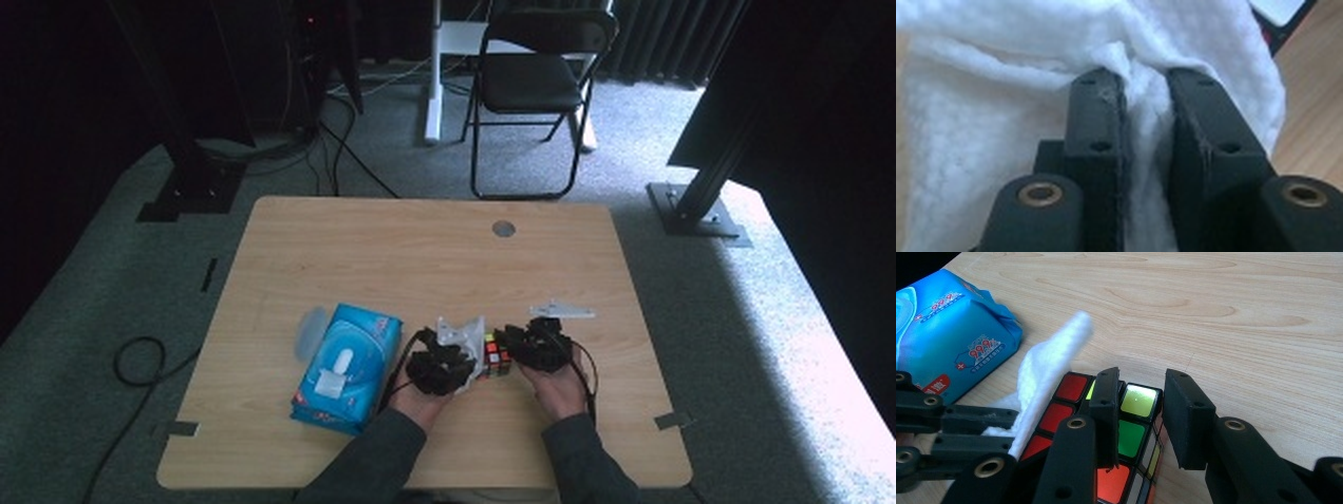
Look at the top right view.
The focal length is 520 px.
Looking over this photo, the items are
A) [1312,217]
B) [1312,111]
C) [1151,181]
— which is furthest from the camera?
[1312,111]

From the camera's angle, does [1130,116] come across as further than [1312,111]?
No

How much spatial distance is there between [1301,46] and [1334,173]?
0.046 metres

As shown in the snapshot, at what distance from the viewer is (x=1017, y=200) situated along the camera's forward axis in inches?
2.40

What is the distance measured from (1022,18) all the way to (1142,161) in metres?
0.032

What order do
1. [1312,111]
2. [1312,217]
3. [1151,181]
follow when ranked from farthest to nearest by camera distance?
[1312,111] → [1151,181] → [1312,217]

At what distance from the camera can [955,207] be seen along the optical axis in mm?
101

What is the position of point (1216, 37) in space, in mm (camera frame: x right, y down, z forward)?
(17, -15, 91)

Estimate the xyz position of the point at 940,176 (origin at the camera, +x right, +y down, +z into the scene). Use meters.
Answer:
(-0.035, 0.010, 0.101)

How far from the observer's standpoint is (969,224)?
10.1cm

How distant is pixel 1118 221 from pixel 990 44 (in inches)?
1.71

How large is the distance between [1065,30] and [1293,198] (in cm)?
4.7

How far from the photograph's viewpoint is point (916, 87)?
0.101 meters

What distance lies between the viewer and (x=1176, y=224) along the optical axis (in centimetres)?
8.0

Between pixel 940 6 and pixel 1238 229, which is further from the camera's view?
pixel 940 6

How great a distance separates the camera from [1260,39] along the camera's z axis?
0.091m

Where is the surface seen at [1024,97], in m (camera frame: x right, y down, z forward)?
(-0.018, -0.005, 0.096)

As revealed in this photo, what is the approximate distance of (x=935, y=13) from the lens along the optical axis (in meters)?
0.091

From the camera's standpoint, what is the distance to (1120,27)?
8.9 centimetres

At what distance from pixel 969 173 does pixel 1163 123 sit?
0.040 meters

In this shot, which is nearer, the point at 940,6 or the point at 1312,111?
the point at 940,6

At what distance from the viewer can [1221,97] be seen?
0.083m

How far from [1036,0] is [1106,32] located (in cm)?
1.3
